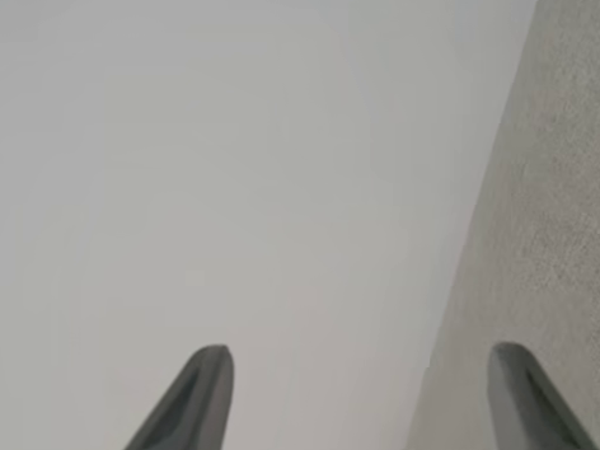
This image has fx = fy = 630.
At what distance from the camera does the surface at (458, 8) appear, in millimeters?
I'd say 537 millimeters.
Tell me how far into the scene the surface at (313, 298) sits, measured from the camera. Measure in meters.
Around 0.681 meters.
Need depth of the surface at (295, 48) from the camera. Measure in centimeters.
The surface at (295, 48) sits about 56.2 centimeters away.
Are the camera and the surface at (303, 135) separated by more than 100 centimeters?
No
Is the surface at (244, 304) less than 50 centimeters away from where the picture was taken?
No
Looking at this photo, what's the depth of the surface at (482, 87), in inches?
Roughly 22.4 inches.
